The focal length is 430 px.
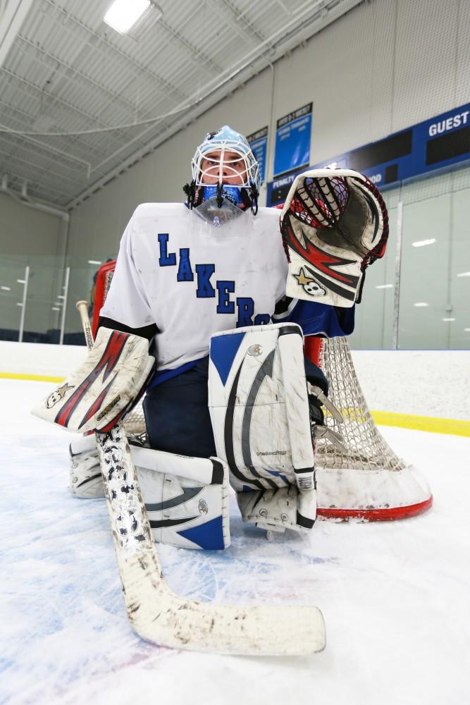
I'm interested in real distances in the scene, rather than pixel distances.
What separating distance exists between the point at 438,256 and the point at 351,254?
10.4ft

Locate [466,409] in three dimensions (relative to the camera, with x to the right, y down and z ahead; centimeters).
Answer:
(128, 31, 240)

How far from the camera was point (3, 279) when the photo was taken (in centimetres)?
538

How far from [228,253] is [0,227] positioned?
33.7 feet

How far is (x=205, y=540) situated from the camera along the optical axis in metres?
0.71

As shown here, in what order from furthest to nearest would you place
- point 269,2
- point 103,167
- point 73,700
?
point 103,167 → point 269,2 → point 73,700

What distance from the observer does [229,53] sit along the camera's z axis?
5465 millimetres

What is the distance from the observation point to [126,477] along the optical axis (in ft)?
2.35

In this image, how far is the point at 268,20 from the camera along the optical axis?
16.4 ft

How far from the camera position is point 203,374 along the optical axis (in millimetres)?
831

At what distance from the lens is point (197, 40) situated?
17.2ft

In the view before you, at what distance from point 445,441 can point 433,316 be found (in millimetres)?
1566

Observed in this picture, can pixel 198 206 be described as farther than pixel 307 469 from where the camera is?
Yes

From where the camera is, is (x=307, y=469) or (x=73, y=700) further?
(x=307, y=469)

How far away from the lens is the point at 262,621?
49 cm

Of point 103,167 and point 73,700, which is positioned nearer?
point 73,700

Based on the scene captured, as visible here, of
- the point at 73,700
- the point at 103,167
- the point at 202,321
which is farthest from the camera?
the point at 103,167

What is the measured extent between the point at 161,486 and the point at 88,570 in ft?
0.54

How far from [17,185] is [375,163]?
8236 mm

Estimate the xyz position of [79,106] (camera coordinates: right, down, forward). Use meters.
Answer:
(-2.39, -3.78, 6.69)

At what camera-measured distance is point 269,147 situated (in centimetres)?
562

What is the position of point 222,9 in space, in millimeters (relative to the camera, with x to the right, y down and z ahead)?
(-141, -3798, 4809)

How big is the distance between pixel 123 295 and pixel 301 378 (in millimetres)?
411
